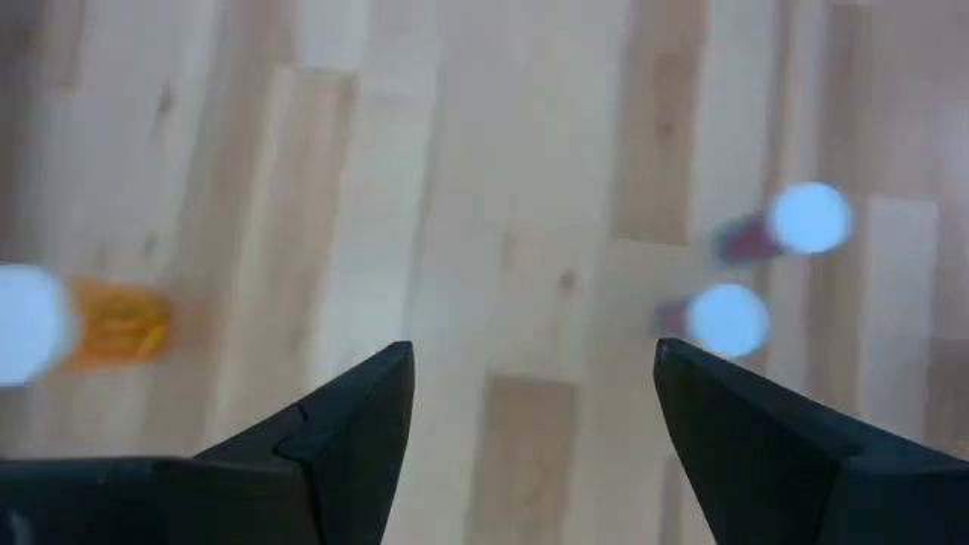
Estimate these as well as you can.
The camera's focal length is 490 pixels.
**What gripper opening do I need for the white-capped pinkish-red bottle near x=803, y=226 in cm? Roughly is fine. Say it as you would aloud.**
Two centimetres.

